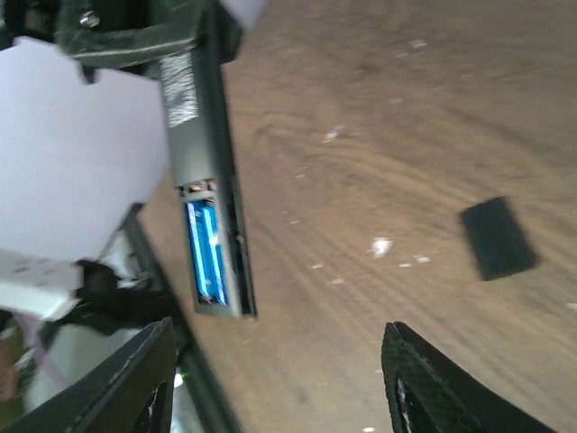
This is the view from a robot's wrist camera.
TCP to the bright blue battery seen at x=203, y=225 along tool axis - 2.6 in
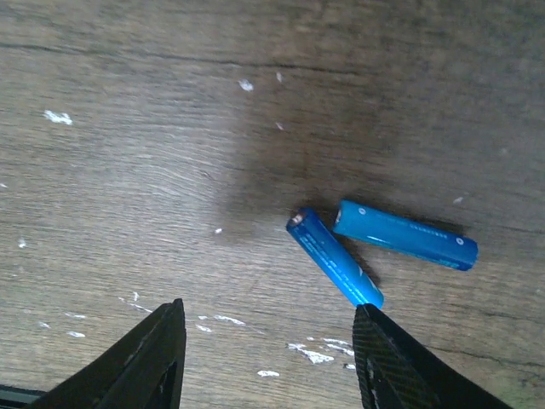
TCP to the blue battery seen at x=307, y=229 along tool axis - 0.6 in
